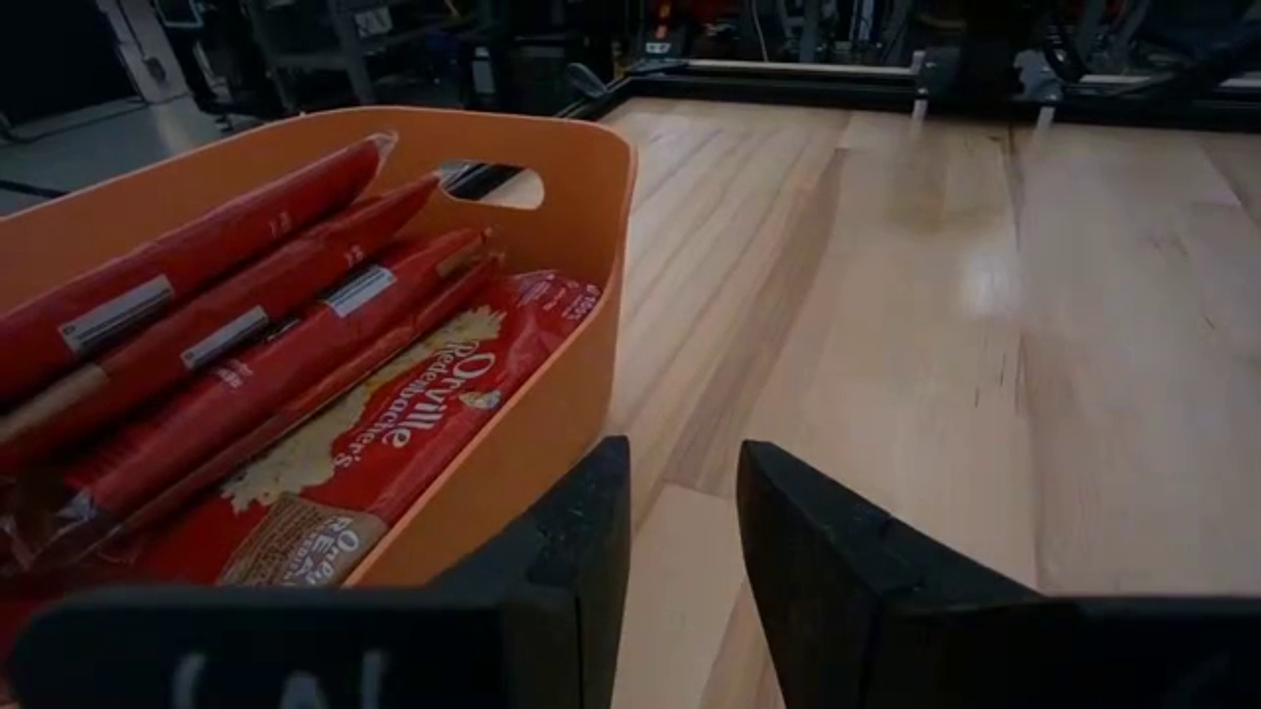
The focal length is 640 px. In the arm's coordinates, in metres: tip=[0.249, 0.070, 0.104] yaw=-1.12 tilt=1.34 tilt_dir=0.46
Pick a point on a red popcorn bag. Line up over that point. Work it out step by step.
Red popcorn bag: pixel (142, 367)
Where the gripper would land: below the image
Error right in the image ≈ -0.146 m
Error up in the image ≈ 0.062 m
Image right, in the arm's axes = (cos(yaw), sin(yaw)) = (cos(-1.12), sin(-1.12)) = (0.436, -0.900)
Image up, in the arm's axes = (-sin(yaw), cos(yaw)) = (0.900, 0.436)
Move = error right * image right + error up * image up = -0.146 * (0.436, -0.900) + 0.062 * (0.900, 0.436) = (-0.008, 0.158) m
Goal = tip + move = (0.249, 0.070) + (-0.008, 0.158) = (0.241, 0.228) m
Length of the move = sqrt((-0.008)^2 + 0.158^2) = 0.158 m
Lined up before moving (within 0.02 m)? 0.158 >= 0.02, so no
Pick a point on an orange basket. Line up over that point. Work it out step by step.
Orange basket: pixel (81, 229)
Where the gripper would land: below the image
Error right in the image ≈ -0.210 m
Error up in the image ≈ 0.131 m
Image right, in the arm's axes = (cos(yaw), sin(yaw)) = (cos(-1.12), sin(-1.12)) = (0.436, -0.900)
Image up, in the arm's axes = (-sin(yaw), cos(yaw)) = (0.900, 0.436)
Move = error right * image right + error up * image up = -0.210 * (0.436, -0.900) + 0.131 * (0.900, 0.436) = (0.026, 0.246) m
Goal = tip + move = (0.249, 0.070) + (0.026, 0.246) = (0.275, 0.316) m
Length of the move = sqrt(0.026^2 + 0.246^2) = 0.247 m
Lined up before moving (within 0.02 m)? 0.247 >= 0.02, so no
